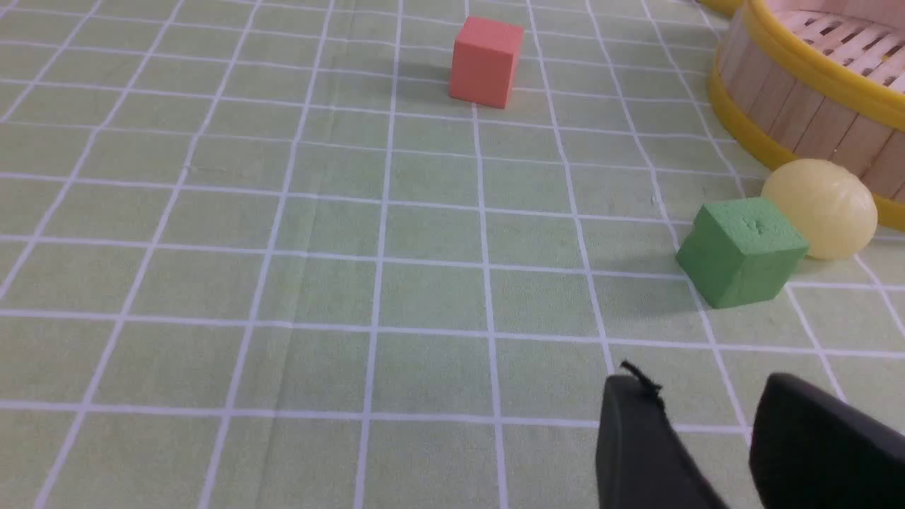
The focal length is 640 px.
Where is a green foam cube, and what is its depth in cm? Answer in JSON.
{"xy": [743, 251], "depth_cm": 26.5}
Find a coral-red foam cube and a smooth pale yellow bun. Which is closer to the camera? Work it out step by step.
Coral-red foam cube: at (486, 62), depth: about 36.4 cm
Smooth pale yellow bun: at (824, 209), depth: about 29.8 cm
Comparison: 29.8 < 36.4
Closer to the camera: smooth pale yellow bun
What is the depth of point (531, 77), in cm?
41.4
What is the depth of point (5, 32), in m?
0.378
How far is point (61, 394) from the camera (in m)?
0.222
